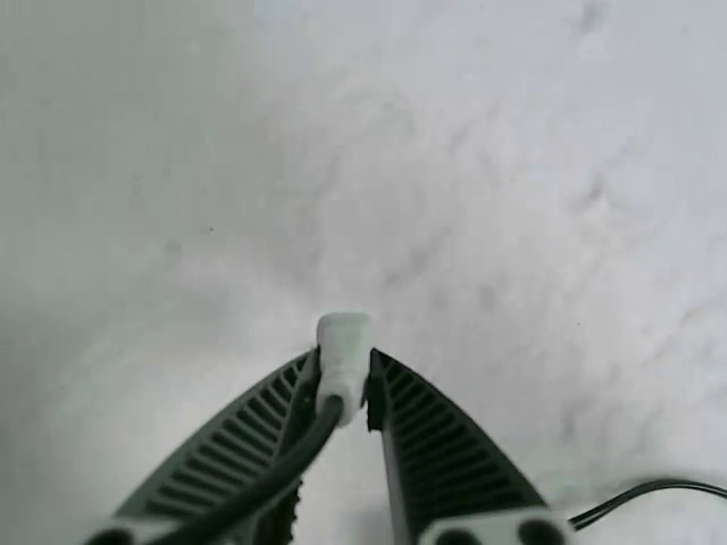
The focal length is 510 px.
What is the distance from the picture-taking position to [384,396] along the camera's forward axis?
0.375ft

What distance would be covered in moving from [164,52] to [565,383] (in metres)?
0.172

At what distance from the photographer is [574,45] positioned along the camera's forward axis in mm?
188

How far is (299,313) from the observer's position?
0.163 m

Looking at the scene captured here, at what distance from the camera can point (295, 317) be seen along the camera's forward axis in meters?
0.163

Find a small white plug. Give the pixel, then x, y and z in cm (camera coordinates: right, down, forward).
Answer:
(343,338), at (-0.5, 1.6, 12.6)

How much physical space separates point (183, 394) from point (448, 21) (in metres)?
0.150

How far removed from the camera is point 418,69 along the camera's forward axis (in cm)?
17.4

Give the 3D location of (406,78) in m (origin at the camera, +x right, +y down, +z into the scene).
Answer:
(0.014, -0.065, 0.173)

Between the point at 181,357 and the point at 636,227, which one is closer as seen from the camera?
the point at 181,357

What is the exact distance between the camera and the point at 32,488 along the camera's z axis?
0.145 m

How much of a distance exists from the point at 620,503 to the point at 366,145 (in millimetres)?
156

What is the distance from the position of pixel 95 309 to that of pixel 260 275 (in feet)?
0.157

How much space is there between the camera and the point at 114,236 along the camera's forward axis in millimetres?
151

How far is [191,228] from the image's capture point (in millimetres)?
156

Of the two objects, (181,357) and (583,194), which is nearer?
(181,357)

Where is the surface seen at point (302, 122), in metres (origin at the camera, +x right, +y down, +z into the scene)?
(-0.019, -0.048, 0.164)

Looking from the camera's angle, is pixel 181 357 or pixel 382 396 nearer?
pixel 382 396
